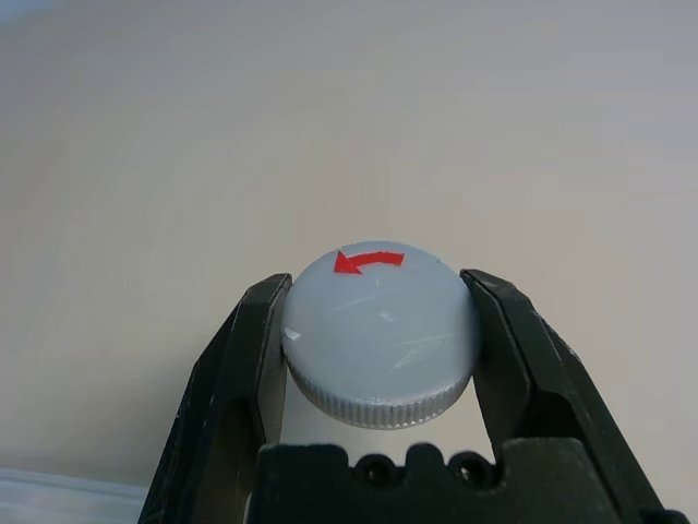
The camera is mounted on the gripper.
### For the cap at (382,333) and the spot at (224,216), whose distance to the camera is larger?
The spot at (224,216).

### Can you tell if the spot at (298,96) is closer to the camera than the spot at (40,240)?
No.

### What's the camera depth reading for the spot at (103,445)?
Around 7.7 in.

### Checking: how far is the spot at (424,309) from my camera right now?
Around 4.3 in.

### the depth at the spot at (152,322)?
Around 9.8 in.

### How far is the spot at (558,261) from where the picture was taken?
Around 10.2 in.

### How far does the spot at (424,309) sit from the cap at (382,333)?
Around 0.5 in.

